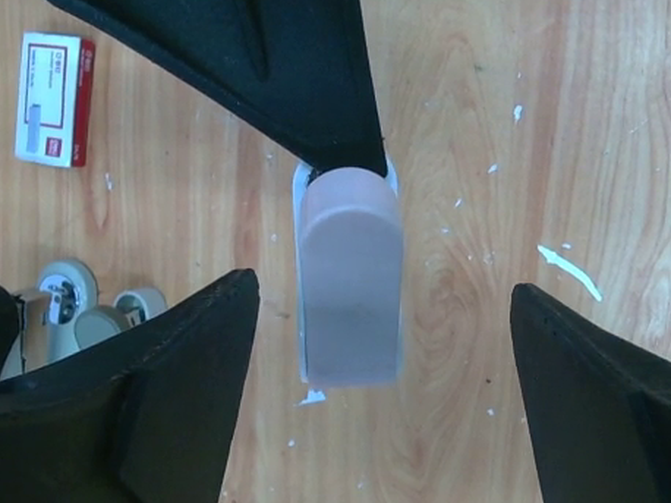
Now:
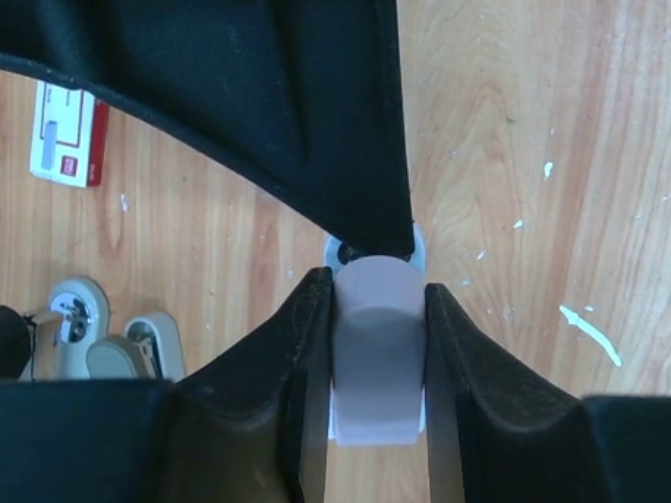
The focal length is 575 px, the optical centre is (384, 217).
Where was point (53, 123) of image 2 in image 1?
[37, 106]
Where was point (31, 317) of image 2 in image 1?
[19, 295]
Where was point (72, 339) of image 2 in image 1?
[61, 320]
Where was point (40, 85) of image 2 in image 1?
[22, 68]
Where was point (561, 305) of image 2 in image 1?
[539, 245]
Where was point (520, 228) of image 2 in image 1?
[495, 172]
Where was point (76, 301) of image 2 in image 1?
[65, 283]
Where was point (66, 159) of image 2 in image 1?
[50, 140]
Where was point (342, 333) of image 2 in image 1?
moved
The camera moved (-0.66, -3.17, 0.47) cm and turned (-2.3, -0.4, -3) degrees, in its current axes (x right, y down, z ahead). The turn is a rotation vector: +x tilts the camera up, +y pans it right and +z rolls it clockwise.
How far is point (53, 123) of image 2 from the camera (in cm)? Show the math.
Same point in image 1: (37, 106)
Lens distortion: small
With the camera's turn undone = (37, 106) rotated by (2.3, 0.4, 3) degrees = (46, 64)
Shift in y = 64 - 123 = -59 px
Pixels from centre = 64 - 217 = -153 px
Depth = (focal length × move down - pixels from centre × move ahead) / shift = (575 × (-3.17) - (-153) × 0.47) / (-59) = (-1822.75 - (-71.91)) / (-59) = -1750.84 / (-59) = 29.7 cm
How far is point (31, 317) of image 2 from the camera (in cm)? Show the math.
Same point in image 1: (19, 295)
Lens distortion: small
With the camera's turn undone = (19, 295) rotated by (2.3, 0.4, 3) degrees = (23, 252)
Shift in y = 252 - 317 = -65 px
Pixels from centre = 252 - 217 = 35 px
Depth = (focal length × move down - pixels from centre × move ahead) / shift = (575 × (-3.17) - 35 × 0.47) / (-65) = (-1822.75 - 16.45) / (-65) = -1839.2 / (-65) = 28.3 cm
